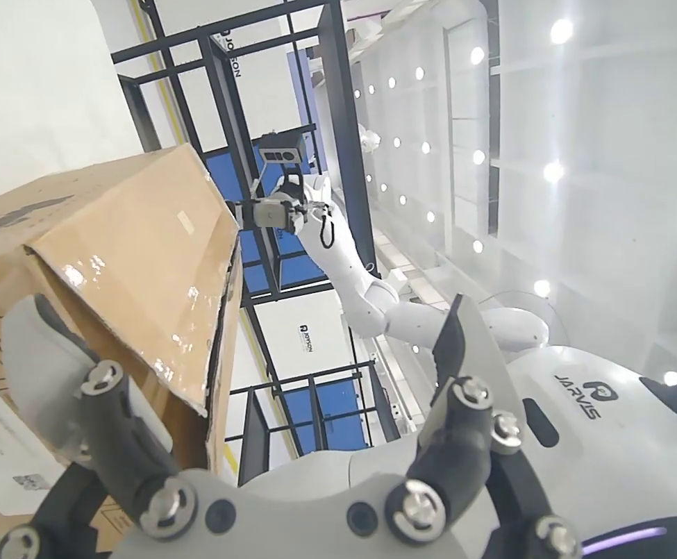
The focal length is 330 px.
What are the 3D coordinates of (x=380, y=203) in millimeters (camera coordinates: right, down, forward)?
(902, -1648, 7377)

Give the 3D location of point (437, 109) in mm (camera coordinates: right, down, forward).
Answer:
(1727, -2989, 6051)

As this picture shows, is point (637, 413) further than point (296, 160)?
No

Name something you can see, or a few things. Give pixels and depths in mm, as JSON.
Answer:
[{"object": "brown cardboard box", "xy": [111, 246], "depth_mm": 151}]

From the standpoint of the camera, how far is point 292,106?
2780 millimetres

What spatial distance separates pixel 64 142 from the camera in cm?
36.3

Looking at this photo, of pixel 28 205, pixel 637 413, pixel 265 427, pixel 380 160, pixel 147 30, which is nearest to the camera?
pixel 28 205

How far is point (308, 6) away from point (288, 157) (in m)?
0.56

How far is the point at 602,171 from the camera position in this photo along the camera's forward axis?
4364 mm

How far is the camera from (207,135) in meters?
2.80

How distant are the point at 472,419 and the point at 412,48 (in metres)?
7.38

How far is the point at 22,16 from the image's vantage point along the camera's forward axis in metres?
0.31

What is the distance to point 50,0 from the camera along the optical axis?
362 mm

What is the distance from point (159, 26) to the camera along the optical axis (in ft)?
7.59

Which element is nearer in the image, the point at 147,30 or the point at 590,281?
the point at 147,30

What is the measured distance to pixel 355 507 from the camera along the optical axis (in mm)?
59

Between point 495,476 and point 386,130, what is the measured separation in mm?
7274

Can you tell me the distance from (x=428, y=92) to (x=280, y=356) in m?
5.33
